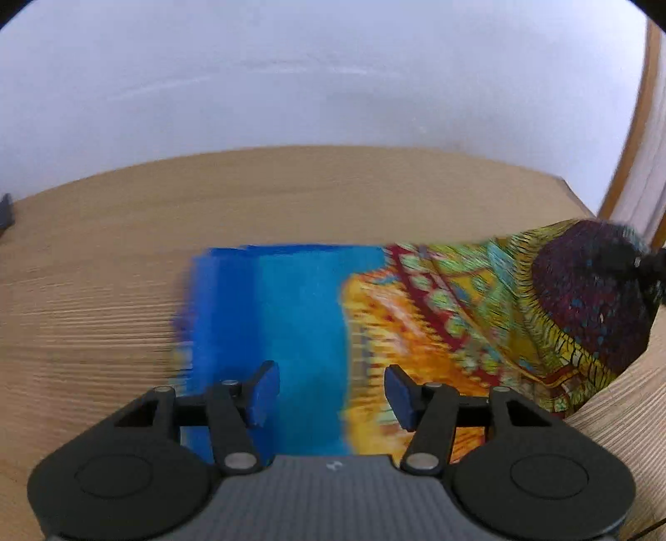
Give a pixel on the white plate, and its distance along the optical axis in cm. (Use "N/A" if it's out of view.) N/A
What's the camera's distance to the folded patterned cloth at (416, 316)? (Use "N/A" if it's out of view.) About 22.2 cm
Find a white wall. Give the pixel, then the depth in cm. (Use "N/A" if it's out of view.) (312, 75), 40.4 cm
